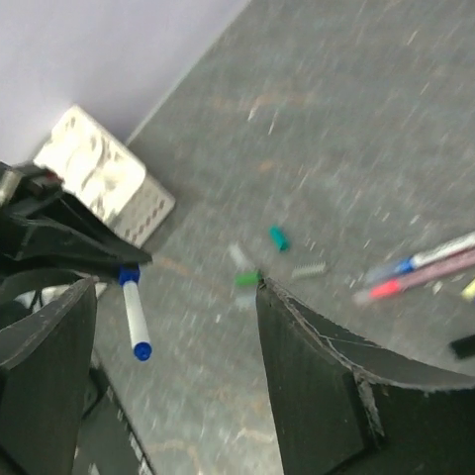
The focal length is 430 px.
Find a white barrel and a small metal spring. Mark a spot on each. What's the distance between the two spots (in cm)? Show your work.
White barrel: at (141, 341), depth ≈ 21.7 cm
Small metal spring: at (307, 271), depth ≈ 44.8 cm
Gap across the image ≈ 15.4 cm
Depth gap = 44.8 − 21.7 = 23.1 cm
Total distance = √(gap across the image² + depth gap²) = √(15.4² + 23.1²) = 27.8 cm
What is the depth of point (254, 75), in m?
0.623
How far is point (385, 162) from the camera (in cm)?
44.6
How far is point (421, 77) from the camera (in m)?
0.463
